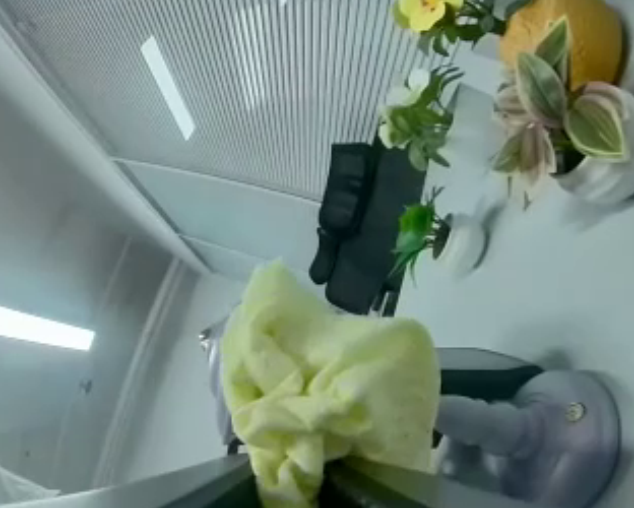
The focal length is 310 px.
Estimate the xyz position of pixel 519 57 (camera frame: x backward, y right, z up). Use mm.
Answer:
(-129, 99, 99)

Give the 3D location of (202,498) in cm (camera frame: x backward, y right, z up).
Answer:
(-5.8, -2.8, -6.0)

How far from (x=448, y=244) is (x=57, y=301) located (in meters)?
3.107

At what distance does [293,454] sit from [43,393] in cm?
342.0

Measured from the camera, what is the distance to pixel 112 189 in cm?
218.3

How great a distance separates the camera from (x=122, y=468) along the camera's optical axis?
2.914 metres

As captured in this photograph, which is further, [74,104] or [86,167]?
[86,167]

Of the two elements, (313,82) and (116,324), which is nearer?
(313,82)

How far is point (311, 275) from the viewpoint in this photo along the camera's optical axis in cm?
187.6

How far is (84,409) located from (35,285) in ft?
5.213

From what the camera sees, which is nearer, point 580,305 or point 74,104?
point 580,305

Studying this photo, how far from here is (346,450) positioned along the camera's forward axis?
87 millimetres

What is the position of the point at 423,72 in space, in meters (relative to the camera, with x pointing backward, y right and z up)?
(-0.316, 0.118, 0.202)

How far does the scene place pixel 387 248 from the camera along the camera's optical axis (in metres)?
1.050

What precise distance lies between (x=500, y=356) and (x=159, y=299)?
3.924 m

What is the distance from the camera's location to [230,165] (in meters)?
1.496

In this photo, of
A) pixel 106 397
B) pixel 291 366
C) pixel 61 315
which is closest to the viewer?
pixel 291 366

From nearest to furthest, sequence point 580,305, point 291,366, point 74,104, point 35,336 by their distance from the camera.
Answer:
1. point 291,366
2. point 580,305
3. point 74,104
4. point 35,336

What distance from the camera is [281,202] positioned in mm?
1672

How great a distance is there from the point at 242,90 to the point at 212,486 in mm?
1183

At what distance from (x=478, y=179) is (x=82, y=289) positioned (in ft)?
10.547

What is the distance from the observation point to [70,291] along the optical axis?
2312 mm

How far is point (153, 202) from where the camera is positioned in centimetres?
223.8
